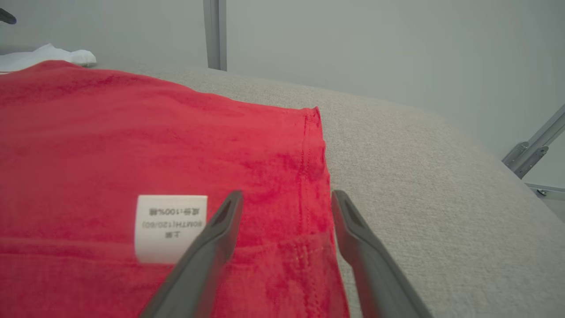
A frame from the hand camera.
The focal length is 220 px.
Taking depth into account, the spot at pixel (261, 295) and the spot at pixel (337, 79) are 60 cm apart.
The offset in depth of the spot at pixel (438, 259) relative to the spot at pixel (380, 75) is -44 cm.
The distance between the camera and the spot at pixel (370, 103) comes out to 31 cm.
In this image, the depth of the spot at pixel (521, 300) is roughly 12 cm.
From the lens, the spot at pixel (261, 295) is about 9 cm away.
